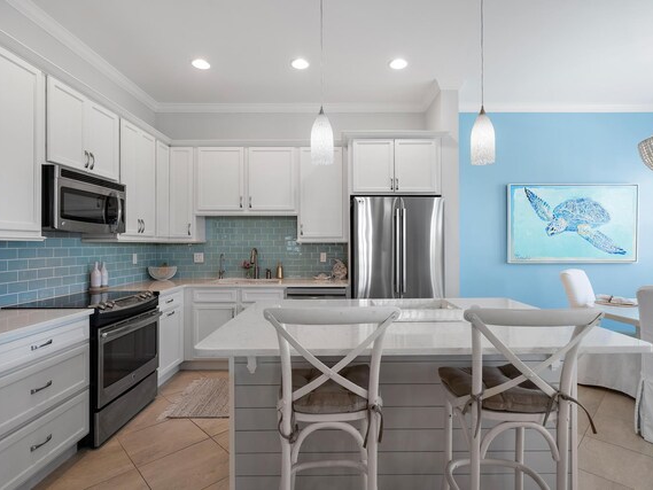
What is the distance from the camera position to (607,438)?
242 cm

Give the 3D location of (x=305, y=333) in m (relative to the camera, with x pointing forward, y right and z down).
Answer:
(1.61, -0.09, 0.38)

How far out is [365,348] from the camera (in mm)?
1311

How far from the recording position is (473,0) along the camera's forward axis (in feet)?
7.90

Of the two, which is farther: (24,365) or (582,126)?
(582,126)

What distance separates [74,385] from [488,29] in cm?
363

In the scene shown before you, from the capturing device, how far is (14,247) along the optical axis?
8.21 ft

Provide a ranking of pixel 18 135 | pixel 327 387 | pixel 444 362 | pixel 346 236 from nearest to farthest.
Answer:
pixel 327 387 < pixel 444 362 < pixel 18 135 < pixel 346 236

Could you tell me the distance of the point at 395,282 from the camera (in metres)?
3.41

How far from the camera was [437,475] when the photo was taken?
68.6 inches

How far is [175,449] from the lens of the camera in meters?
2.43

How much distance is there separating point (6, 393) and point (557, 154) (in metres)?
5.14

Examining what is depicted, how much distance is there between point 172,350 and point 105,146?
1872 mm

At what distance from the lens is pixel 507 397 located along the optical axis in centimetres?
136

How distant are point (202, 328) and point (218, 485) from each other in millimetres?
1907

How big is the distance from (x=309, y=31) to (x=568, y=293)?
123 inches

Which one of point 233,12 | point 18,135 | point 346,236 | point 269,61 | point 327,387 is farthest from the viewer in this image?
point 346,236

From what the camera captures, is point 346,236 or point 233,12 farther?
point 346,236

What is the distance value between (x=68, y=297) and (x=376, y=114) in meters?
3.40

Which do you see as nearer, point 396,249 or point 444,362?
point 444,362

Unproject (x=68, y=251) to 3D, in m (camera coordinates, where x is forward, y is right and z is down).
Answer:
(2.99, -2.01, 0.05)

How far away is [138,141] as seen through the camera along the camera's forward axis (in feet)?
11.2

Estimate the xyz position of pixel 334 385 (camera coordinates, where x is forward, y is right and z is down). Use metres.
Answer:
(1.46, 0.03, 0.55)
